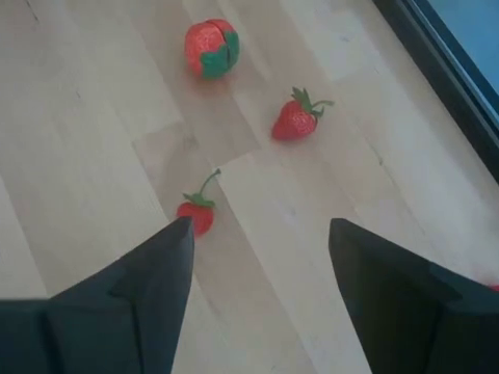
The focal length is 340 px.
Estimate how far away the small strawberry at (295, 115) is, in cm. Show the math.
True span ~ 3.0 cm
Endpoints: (282, 109), (315, 126)
Span in pixels = sqrt((315 - 282)**2 + (126 - 109)**2) = 37 px
Distance = focal length * true span / span in pixels = 340 * 3.0 / 37 = 27.6 cm
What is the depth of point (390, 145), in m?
0.303
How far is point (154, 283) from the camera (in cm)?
7.7
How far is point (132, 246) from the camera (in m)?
0.240
